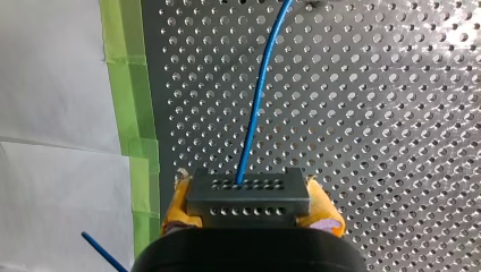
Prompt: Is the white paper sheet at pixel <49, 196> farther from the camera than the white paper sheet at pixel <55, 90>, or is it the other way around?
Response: the white paper sheet at pixel <49, 196>

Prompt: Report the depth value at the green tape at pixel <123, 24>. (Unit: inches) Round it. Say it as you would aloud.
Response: fifteen inches

